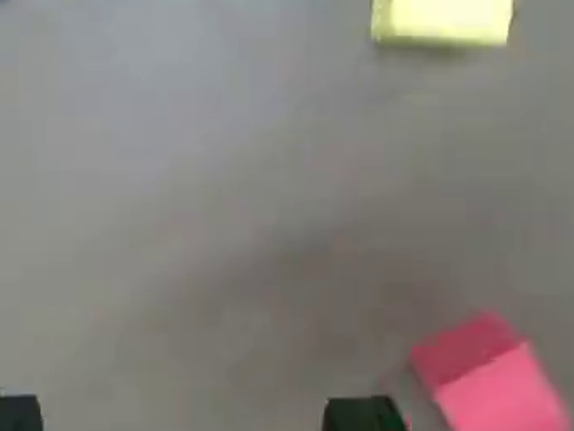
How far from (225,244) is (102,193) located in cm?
8.5

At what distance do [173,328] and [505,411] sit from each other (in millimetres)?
209

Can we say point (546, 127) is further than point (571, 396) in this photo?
No

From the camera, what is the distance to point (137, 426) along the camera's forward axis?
44.1 centimetres

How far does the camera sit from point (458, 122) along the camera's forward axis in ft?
1.370

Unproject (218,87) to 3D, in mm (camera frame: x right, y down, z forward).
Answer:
(-43, -79, 400)

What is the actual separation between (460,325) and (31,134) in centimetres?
30.4

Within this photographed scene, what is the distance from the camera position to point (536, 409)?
395 mm

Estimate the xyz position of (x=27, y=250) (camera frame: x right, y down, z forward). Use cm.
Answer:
(-16.8, 2.3, 41.0)

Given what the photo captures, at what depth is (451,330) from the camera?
442 millimetres

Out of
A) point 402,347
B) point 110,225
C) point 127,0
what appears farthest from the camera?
point 402,347

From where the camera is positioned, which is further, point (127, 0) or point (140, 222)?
point (140, 222)

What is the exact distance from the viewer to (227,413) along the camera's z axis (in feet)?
1.455

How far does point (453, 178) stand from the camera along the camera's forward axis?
0.424 m

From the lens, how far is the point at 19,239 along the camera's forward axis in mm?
408

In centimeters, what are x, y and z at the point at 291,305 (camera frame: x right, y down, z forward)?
(0.2, 5.9, 43.2)

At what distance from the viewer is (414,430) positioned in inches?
17.95

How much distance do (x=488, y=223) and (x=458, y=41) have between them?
5.04 inches

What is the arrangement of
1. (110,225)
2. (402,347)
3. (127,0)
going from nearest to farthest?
(127,0)
(110,225)
(402,347)

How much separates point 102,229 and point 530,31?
293 mm

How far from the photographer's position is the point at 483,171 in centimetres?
42.5

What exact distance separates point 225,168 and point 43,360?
0.179 m
